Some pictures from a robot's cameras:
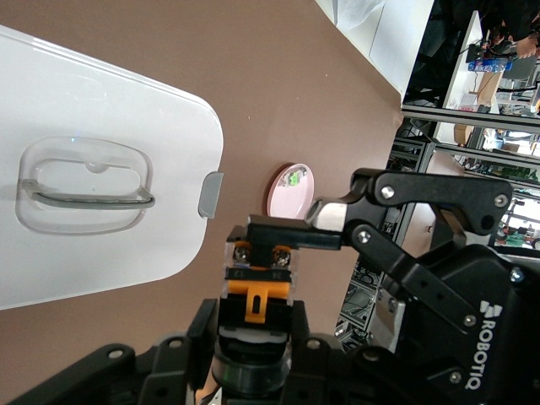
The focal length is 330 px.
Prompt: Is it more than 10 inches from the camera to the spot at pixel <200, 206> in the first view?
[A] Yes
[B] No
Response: A

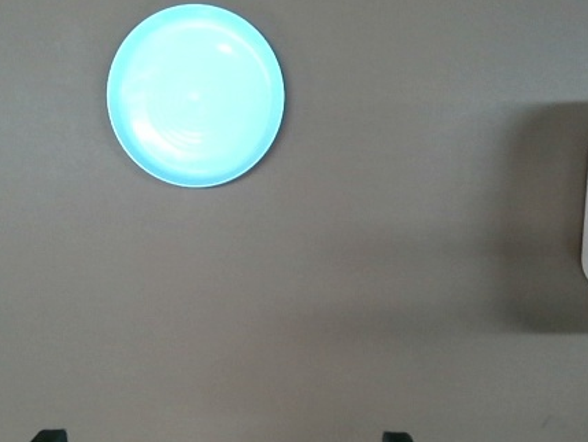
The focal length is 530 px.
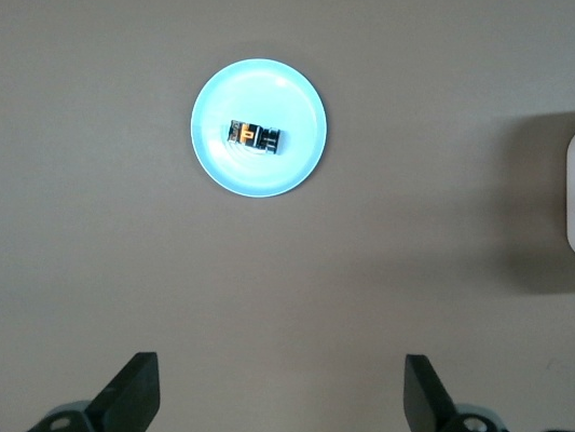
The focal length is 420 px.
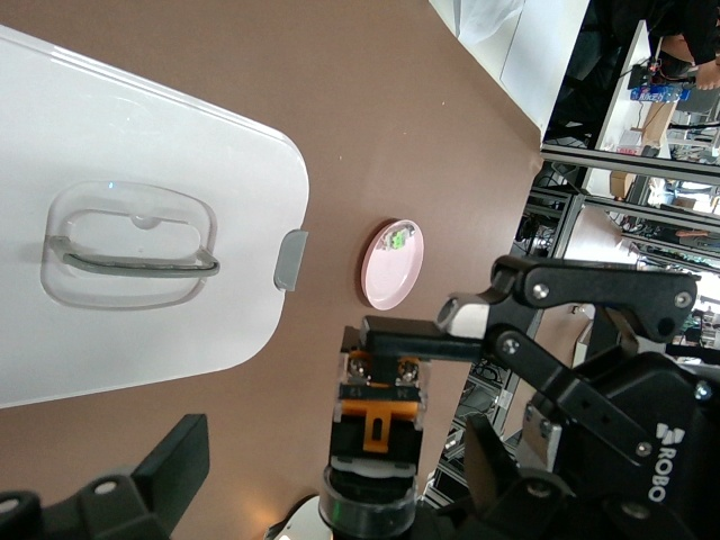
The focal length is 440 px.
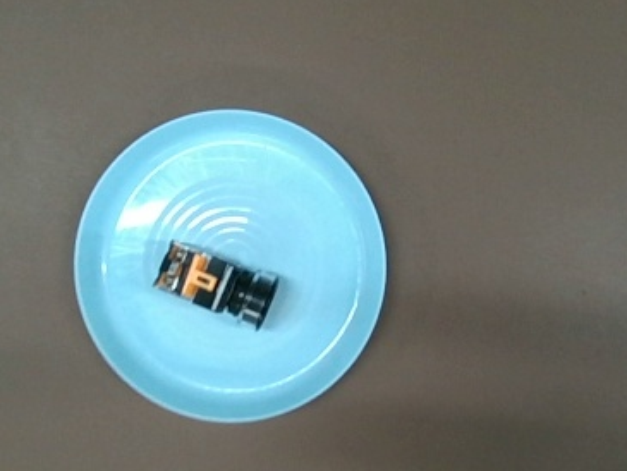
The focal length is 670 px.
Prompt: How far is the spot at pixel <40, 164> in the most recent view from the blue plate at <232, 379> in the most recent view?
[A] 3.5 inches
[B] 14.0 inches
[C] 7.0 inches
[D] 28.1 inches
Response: C

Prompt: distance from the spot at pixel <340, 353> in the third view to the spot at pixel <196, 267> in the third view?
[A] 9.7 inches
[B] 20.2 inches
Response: A

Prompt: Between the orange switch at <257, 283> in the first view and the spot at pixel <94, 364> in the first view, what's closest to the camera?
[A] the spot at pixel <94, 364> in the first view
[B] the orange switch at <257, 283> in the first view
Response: A

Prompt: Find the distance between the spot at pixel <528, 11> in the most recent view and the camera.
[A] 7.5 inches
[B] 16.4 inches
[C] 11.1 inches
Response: B

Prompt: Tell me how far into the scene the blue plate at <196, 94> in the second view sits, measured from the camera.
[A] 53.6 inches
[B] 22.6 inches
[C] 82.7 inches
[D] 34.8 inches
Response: B

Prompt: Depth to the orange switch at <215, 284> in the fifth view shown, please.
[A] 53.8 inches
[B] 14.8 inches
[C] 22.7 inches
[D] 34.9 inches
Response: B

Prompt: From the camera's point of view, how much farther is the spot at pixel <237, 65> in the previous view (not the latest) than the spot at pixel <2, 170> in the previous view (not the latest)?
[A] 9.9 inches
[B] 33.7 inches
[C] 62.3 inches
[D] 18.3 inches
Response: A

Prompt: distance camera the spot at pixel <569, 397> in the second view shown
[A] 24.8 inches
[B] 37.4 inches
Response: A

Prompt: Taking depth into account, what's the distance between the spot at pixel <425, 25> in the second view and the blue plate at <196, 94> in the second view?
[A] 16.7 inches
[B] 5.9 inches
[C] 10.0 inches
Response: C

